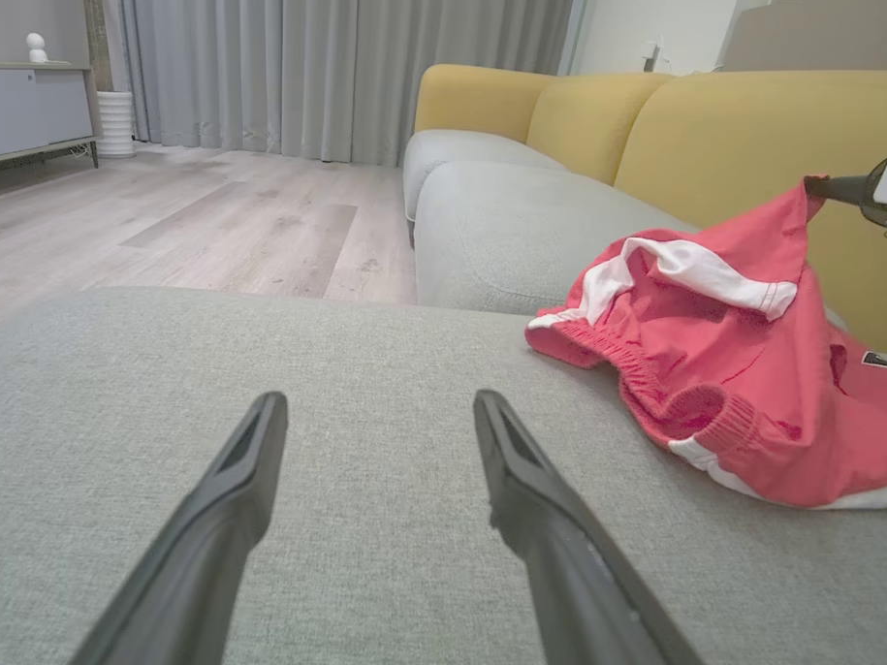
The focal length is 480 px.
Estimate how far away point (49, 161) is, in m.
2.54
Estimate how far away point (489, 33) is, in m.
2.99
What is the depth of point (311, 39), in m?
3.03
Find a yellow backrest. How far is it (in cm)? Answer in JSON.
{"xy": [737, 132], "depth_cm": 95.7}
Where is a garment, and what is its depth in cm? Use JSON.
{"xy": [801, 384], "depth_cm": 24.7}
